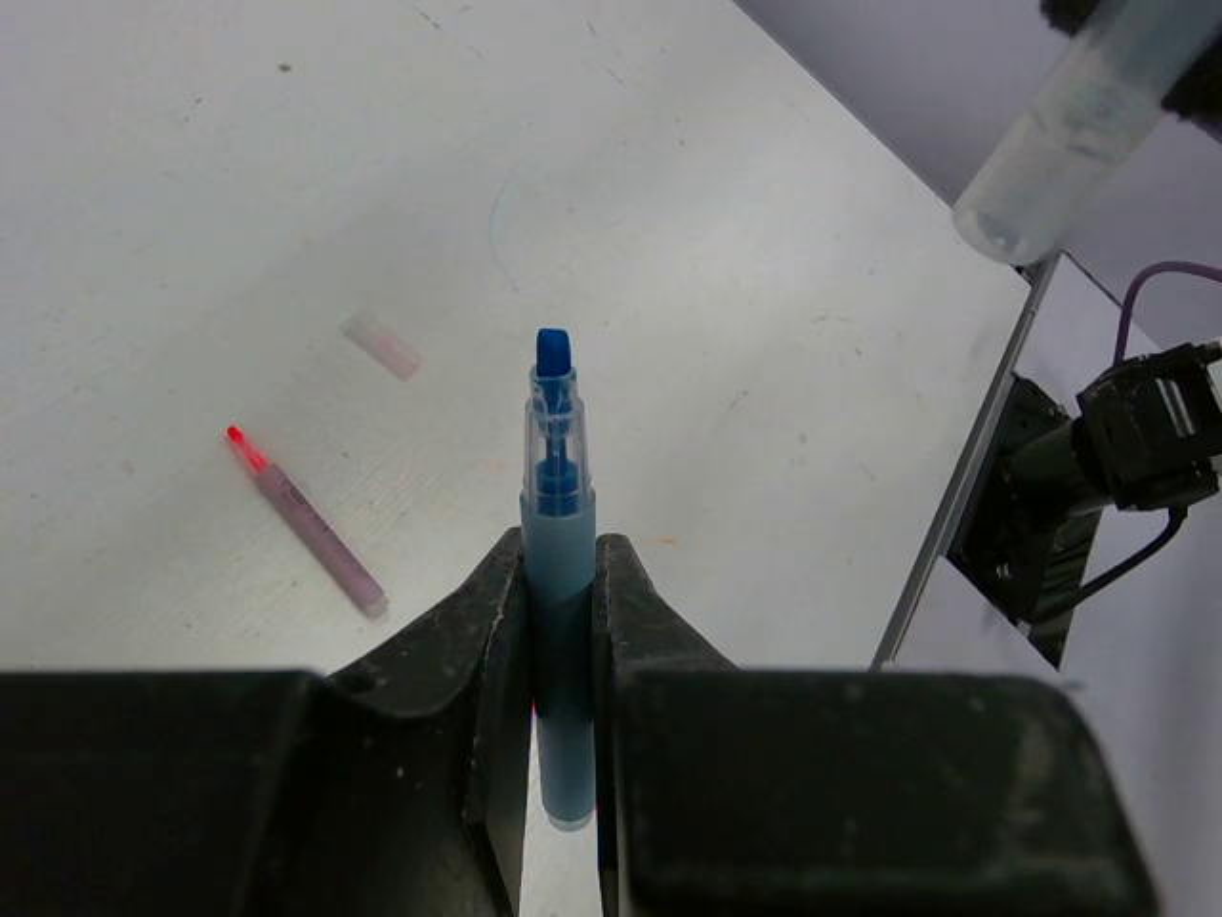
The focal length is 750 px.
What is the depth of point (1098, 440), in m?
0.458
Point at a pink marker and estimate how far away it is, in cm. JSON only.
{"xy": [350, 574], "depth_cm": 32.8}
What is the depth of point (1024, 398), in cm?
58.3
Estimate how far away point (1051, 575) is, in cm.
52.8
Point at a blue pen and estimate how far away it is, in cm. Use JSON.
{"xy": [558, 495], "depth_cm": 10.3}
